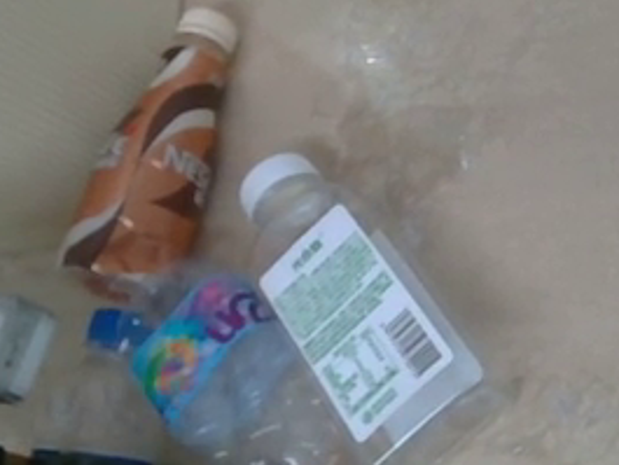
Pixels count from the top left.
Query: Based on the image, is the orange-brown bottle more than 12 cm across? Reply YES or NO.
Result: NO.
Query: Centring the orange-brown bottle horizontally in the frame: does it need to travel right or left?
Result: Right.
